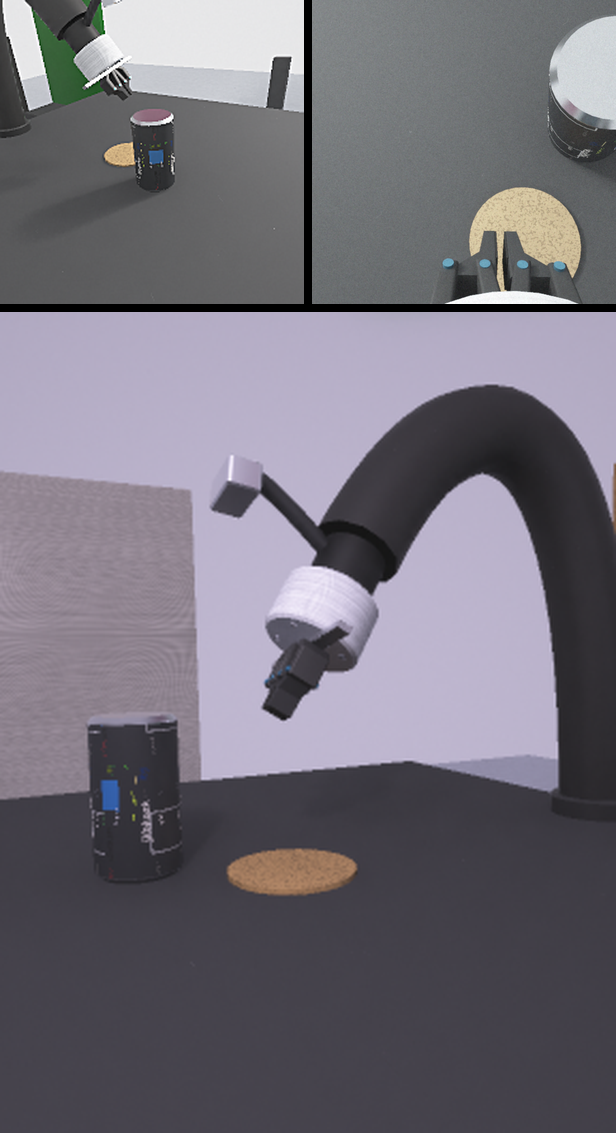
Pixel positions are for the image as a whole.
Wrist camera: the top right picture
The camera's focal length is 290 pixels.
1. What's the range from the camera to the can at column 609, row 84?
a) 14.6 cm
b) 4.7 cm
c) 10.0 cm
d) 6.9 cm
a
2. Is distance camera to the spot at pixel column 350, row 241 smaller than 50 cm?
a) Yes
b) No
a
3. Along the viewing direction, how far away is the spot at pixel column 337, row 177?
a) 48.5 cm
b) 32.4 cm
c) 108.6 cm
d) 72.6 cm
b
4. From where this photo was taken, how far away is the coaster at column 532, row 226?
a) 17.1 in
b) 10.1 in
b
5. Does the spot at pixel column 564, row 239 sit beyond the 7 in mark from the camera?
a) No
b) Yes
b
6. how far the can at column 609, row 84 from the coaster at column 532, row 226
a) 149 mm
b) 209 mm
a
